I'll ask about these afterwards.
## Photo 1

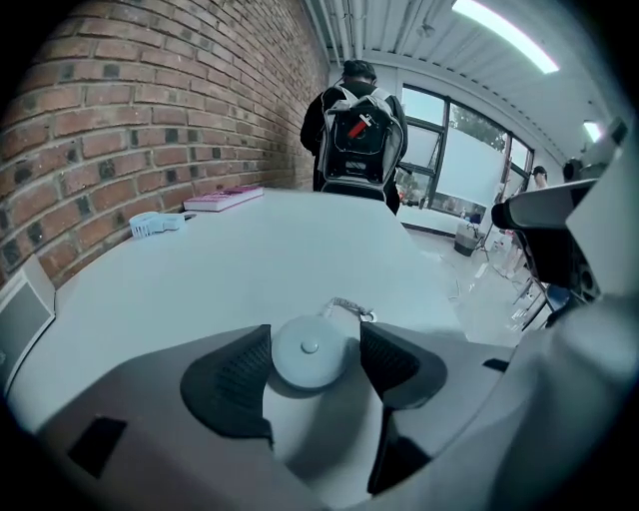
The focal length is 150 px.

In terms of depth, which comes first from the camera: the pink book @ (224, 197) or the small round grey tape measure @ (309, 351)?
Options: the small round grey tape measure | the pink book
the small round grey tape measure
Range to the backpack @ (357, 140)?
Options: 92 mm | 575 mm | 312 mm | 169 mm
575 mm
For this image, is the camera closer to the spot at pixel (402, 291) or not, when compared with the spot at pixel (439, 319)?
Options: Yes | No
No
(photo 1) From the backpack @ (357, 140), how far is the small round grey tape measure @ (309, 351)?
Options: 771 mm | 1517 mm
771 mm
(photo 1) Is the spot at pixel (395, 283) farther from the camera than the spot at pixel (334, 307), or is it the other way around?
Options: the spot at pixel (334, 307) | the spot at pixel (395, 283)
the spot at pixel (395, 283)
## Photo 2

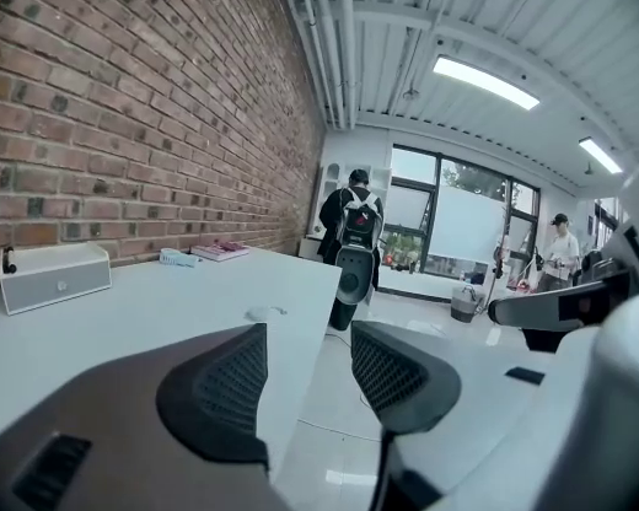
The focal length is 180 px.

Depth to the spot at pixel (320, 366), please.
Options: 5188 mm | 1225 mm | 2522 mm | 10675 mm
1225 mm
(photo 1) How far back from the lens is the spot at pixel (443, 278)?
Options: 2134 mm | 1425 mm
1425 mm
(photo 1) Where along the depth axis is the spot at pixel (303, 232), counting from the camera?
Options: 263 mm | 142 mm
263 mm
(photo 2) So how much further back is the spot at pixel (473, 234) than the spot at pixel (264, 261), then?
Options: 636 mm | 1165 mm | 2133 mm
2133 mm
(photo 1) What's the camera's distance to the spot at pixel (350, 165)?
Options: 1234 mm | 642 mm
642 mm
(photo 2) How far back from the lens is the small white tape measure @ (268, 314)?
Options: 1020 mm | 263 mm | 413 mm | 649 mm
413 mm
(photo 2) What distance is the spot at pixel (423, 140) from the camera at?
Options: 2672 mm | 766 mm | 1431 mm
2672 mm
